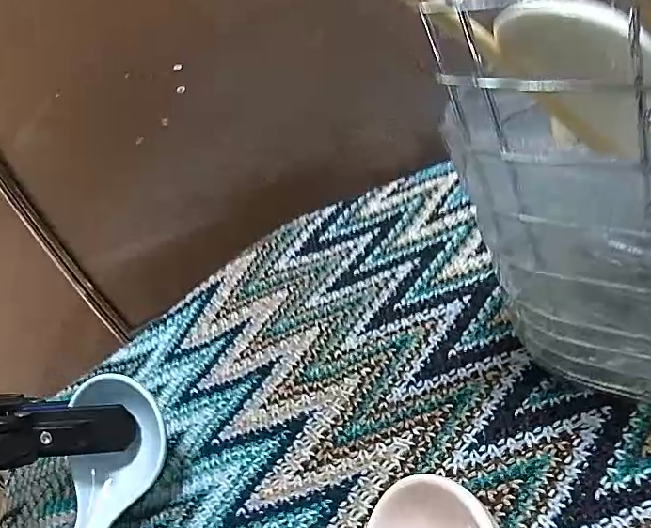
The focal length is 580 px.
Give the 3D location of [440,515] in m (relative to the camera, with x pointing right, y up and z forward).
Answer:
(0.029, -0.066, 0.141)

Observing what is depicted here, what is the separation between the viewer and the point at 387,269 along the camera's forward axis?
27.5cm

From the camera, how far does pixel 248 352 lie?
0.897 feet

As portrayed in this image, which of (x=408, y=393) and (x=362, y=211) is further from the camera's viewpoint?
(x=362, y=211)

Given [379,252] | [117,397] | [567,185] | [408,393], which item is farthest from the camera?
[379,252]

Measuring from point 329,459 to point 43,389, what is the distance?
1.135 ft

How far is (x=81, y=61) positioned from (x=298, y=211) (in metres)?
0.175

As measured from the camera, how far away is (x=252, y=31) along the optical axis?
31.2 centimetres

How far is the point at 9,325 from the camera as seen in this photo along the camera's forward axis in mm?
411

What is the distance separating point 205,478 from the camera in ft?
0.734

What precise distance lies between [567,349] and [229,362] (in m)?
0.163

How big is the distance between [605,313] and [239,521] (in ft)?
0.484

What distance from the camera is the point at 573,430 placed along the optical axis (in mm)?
166

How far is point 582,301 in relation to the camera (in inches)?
5.89

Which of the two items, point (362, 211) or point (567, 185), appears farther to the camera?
point (362, 211)

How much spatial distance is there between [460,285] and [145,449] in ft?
0.501

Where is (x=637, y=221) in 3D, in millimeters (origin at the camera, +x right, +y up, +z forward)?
(69, 12, 119)

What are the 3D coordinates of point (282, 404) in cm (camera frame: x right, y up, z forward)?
(-1.9, -5.6, 23.5)

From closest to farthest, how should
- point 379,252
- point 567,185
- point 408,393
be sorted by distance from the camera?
point 567,185 < point 408,393 < point 379,252

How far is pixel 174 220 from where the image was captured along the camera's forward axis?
0.380 metres

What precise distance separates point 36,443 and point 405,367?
0.498 feet

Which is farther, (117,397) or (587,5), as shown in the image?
(117,397)

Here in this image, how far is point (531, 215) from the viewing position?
14.2cm
